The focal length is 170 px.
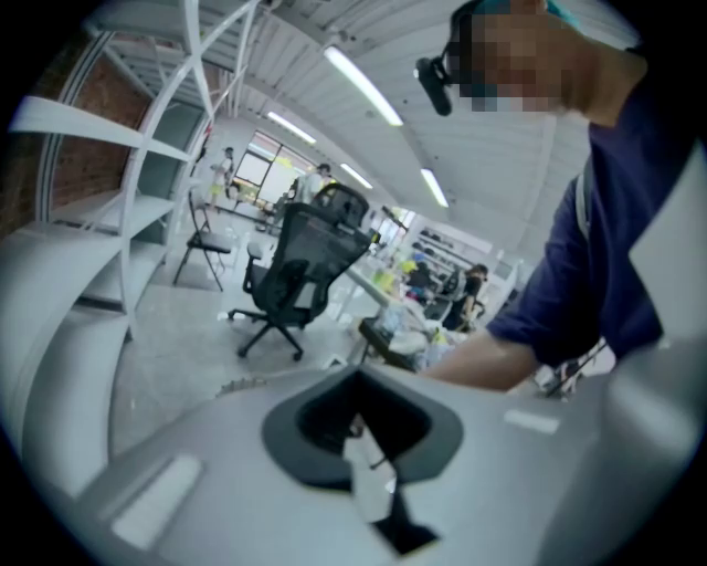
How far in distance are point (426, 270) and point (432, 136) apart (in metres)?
2.805

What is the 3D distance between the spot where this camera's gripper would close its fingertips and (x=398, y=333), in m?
0.624

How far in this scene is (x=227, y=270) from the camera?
1.617 m

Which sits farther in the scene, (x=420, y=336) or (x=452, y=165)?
(x=452, y=165)

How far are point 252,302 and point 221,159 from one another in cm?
365.8

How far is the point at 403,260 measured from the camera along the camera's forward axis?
1.249 m

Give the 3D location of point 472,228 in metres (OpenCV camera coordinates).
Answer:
(2.970, -1.373, 3.584)

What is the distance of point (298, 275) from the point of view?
2.923 ft

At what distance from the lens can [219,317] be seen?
1.036 meters

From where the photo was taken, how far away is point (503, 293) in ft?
10.314

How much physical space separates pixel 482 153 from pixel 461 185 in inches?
39.38

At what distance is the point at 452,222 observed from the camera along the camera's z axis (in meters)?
3.869

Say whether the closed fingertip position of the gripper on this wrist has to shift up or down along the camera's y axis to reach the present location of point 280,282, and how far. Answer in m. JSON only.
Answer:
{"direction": "up", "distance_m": 0.054}

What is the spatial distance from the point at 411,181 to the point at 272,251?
3430 millimetres

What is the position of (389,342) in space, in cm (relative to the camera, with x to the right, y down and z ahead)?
(14.8, 25.3, 67.5)

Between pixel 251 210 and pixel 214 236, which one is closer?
pixel 214 236

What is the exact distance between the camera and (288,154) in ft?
12.578

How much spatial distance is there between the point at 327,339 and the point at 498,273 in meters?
4.146

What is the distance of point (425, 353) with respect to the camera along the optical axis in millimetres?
553

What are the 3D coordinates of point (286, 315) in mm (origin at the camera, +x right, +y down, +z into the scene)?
(-383, 187, 894)

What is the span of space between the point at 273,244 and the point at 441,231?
411.3 cm

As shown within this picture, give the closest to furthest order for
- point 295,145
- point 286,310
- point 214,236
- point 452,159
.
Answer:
point 286,310 → point 214,236 → point 452,159 → point 295,145

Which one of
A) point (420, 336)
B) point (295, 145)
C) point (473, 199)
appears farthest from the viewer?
point (295, 145)

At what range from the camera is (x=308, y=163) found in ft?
13.892

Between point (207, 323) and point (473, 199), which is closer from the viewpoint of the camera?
point (207, 323)

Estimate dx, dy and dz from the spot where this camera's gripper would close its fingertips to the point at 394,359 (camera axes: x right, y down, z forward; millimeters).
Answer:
(155, 258, 516)

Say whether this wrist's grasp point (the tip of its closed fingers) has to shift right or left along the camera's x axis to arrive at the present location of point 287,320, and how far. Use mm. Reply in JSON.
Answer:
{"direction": "left", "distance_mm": 394}
